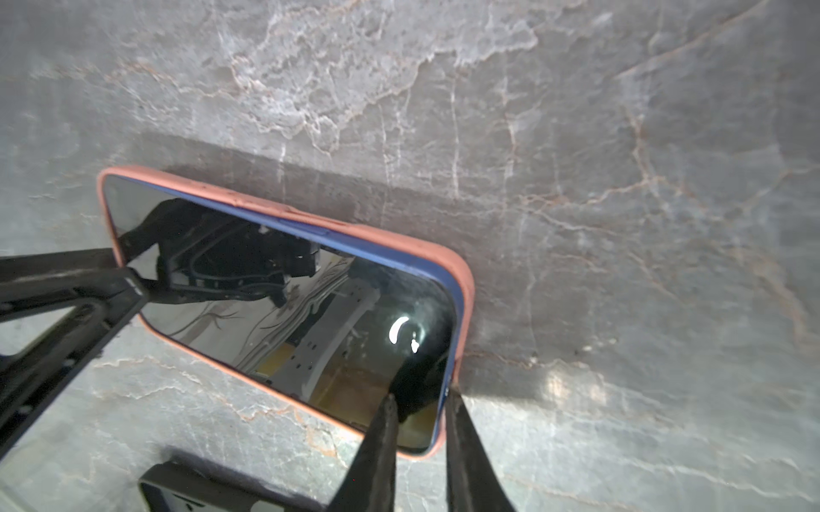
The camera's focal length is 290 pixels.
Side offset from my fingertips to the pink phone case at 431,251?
0.2 in right
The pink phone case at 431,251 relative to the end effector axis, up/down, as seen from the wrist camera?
1.8 in up
